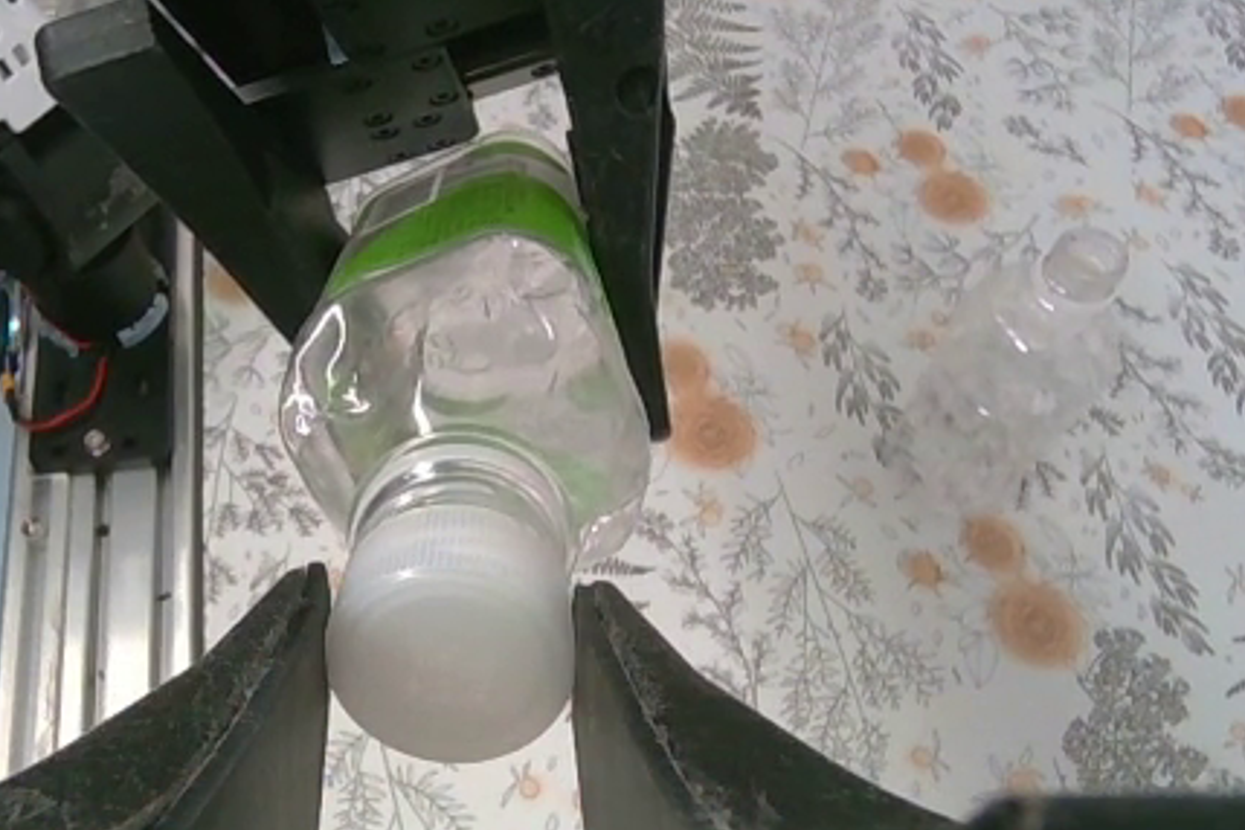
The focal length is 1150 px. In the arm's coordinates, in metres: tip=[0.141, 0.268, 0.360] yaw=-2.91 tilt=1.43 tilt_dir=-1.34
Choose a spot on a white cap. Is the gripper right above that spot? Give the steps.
White cap: pixel (451, 625)
Where the gripper would land: (453, 603)
Gap right in the picture ≈ 0.000 m
Gap up in the picture ≈ -0.008 m
Picture right, in the arm's axes = (cos(yaw), sin(yaw)) = (cos(-2.91), sin(-2.91)) = (-0.973, -0.230)
Picture up, in the arm's axes = (-sin(yaw), cos(yaw)) = (0.230, -0.973)
Move = gap right × picture right + gap up × picture up = 0.000 × (-0.973, -0.230) + (-0.008) × (0.230, -0.973) = (-0.002, 0.008) m
Target = tip + move = (0.141, 0.268) + (-0.002, 0.008) = (0.139, 0.276) m
Distance to move = √((-0.002)² + 0.008²) = 0.008 m
Lined up (within 0.02 m)? 0.008 < 0.02, so yes
